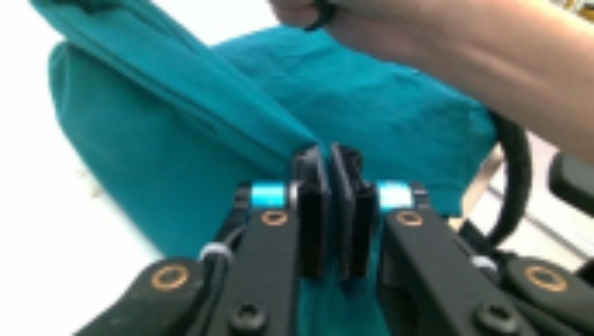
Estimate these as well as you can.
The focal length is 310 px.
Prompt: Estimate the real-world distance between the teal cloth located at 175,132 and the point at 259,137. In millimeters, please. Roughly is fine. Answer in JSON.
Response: {"value_mm": 59}

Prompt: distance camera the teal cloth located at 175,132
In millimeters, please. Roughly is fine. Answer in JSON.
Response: {"value_mm": 164}

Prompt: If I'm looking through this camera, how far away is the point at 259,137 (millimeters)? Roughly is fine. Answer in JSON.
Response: {"value_mm": 133}

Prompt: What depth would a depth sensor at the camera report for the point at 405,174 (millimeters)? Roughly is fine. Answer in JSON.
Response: {"value_mm": 191}

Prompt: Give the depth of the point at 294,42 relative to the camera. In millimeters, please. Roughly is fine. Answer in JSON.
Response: {"value_mm": 275}

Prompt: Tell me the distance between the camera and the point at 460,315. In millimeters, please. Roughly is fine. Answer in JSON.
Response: {"value_mm": 47}

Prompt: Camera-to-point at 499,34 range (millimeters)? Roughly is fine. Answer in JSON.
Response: {"value_mm": 151}

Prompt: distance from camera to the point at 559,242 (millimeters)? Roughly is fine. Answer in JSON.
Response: {"value_mm": 1010}

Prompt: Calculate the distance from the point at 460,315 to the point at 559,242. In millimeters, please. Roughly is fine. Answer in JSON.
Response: {"value_mm": 1307}

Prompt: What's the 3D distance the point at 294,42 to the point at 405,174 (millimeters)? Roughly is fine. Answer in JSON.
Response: {"value_mm": 161}

